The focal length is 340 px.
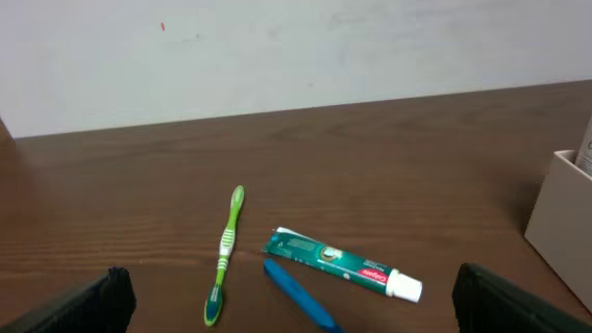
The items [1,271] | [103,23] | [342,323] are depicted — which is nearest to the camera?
[342,323]

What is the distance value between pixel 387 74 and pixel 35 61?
0.591 metres

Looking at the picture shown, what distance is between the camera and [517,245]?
30.8cm

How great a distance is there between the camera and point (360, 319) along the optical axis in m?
0.260

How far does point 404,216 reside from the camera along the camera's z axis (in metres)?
0.352

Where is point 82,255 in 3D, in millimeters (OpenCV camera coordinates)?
(-223, 93, 344)

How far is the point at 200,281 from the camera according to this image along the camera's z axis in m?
0.304

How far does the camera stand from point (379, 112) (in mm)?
566

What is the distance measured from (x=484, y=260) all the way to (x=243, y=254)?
0.216 meters

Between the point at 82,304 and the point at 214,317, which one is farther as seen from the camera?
the point at 214,317

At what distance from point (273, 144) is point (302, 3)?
0.719 feet

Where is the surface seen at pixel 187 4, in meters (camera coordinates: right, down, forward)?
(-0.166, -0.247, 0.504)

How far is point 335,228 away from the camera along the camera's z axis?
34.6 cm

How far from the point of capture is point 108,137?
0.583 metres

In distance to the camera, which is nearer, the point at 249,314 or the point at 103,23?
the point at 249,314

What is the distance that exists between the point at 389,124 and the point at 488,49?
0.216 meters

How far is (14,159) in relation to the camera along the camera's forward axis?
54.8 centimetres

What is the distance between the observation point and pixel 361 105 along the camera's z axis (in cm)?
59.8

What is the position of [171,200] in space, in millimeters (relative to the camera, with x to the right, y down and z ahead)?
(-154, 42, 414)

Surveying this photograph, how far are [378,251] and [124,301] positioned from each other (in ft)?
0.854

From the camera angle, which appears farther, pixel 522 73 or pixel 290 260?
pixel 522 73

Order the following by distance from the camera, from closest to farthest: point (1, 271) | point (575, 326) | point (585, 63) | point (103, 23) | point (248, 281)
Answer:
point (575, 326)
point (248, 281)
point (1, 271)
point (103, 23)
point (585, 63)

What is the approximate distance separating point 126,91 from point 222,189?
30.5cm
